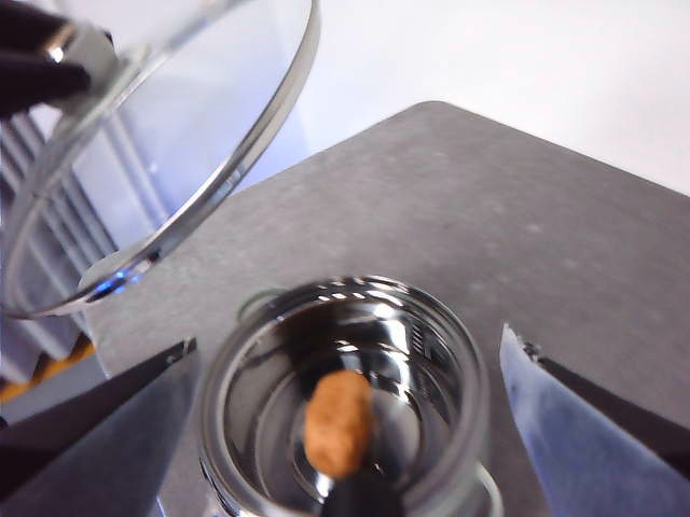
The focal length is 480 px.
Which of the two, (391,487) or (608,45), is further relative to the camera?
(608,45)

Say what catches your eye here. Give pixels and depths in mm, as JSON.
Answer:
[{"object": "potato", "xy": [336, 423], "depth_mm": 408}]

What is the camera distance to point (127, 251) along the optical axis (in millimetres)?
317

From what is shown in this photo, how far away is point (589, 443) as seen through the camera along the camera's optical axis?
0.093 meters

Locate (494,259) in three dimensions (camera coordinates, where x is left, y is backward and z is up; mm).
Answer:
(-193, -668, -3)

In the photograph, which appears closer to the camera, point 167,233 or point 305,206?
point 167,233

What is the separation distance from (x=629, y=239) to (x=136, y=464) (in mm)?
699

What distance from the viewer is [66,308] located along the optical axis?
24.9 centimetres

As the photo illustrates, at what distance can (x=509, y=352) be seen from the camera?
12.9cm

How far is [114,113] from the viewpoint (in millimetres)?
324

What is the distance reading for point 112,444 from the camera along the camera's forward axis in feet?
0.289

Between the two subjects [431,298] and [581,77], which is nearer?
[431,298]

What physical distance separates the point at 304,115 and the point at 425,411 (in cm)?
124.8

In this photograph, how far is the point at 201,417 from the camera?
40.2 centimetres

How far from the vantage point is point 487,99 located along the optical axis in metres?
0.927

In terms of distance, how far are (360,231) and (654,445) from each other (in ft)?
2.219

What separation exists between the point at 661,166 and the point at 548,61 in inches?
9.42

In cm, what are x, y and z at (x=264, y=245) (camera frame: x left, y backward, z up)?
(13.9, -75.8, 1.9)
